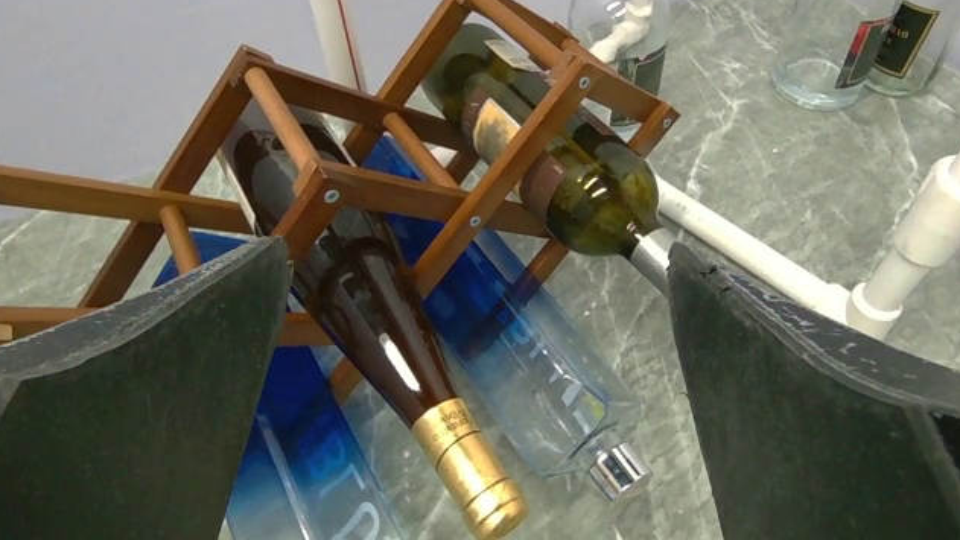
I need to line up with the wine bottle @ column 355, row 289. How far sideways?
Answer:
Left by 76 mm
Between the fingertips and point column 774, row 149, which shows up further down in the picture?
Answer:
The fingertips
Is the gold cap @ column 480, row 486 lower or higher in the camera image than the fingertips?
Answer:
Lower
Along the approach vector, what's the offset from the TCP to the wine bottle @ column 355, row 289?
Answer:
Around 99 mm
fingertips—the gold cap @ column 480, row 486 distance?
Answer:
Around 192 mm
